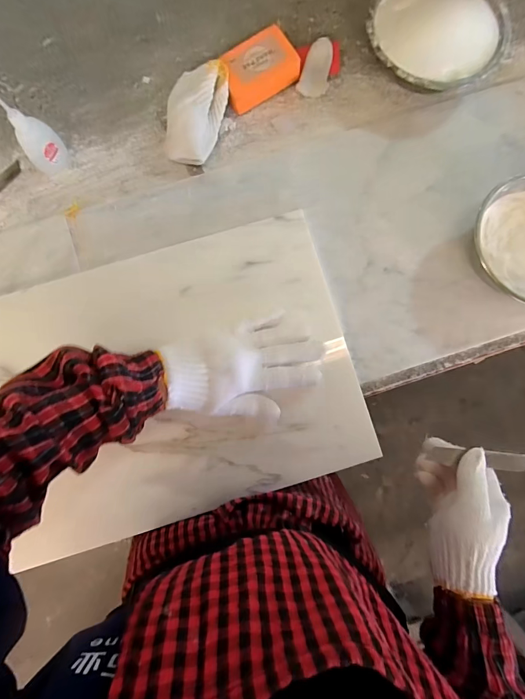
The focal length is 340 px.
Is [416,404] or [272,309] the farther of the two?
[416,404]

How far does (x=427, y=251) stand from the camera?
41.0 cm

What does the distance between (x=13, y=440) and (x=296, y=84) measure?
49.5 cm

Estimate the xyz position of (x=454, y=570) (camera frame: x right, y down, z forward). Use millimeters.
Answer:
(182, 210, 324)

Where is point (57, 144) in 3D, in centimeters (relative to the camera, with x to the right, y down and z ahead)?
(-24.5, -24.5, 40.8)

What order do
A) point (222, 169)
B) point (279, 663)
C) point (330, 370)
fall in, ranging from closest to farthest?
1. point (279, 663)
2. point (330, 370)
3. point (222, 169)

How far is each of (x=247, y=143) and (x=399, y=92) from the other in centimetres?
21.1

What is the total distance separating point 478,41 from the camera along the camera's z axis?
1.313 ft

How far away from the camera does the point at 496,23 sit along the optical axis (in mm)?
404

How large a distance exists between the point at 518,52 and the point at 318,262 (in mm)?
398

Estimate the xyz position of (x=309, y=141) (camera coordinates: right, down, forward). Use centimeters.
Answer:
(5.9, -26.1, 42.8)

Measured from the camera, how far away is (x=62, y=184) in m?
0.425

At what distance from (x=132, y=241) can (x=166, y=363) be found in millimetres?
178

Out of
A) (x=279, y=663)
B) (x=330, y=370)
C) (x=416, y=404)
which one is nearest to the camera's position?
(x=279, y=663)

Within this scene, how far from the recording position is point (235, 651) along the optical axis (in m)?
0.161

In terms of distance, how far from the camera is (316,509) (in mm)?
367

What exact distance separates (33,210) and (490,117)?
22.96 inches

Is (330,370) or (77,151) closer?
(330,370)

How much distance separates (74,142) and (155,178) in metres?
0.114

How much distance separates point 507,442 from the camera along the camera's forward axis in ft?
4.043

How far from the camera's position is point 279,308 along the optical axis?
38.9cm

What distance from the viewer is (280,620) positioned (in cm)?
17.8

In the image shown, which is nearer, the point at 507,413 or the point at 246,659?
the point at 246,659
